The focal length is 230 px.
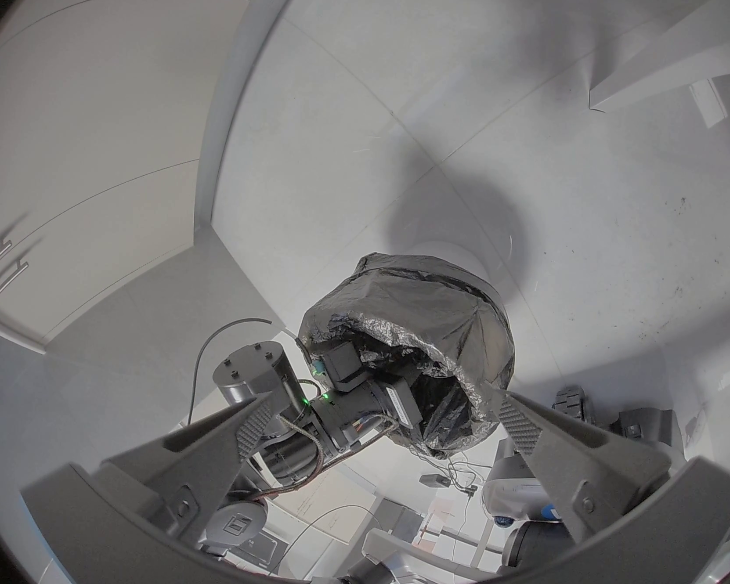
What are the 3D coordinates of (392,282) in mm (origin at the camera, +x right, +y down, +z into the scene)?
(25, -9, 206)

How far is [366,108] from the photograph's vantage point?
301 millimetres

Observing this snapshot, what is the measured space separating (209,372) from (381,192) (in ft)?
2.439

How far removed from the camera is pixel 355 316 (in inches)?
7.47

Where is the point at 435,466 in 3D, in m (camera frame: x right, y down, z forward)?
(0.337, 0.872, 0.936)

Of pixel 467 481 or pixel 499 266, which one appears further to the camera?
pixel 467 481

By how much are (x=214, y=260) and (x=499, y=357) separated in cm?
92.4

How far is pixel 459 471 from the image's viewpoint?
2.745ft

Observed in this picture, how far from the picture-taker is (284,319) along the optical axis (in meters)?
0.846

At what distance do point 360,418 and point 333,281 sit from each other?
16.34 inches

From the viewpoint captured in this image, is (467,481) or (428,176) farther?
(467,481)

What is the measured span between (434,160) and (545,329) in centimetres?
35.2

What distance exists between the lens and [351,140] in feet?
1.137

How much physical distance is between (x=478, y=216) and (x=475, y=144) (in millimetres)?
106

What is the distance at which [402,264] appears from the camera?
0.220 meters

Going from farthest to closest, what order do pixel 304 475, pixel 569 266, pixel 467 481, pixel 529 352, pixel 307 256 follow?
pixel 467 481 → pixel 307 256 → pixel 529 352 → pixel 569 266 → pixel 304 475

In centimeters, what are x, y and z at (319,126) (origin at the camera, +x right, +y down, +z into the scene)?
(-8.8, -30.4, 35.8)

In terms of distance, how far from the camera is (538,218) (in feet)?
0.855

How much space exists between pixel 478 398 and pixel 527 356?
0.323 meters

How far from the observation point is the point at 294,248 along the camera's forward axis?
58.2 centimetres

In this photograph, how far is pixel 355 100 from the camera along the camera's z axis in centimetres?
30.1

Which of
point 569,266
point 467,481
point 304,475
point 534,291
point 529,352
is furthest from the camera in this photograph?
point 467,481

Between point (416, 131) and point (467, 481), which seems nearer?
point (416, 131)
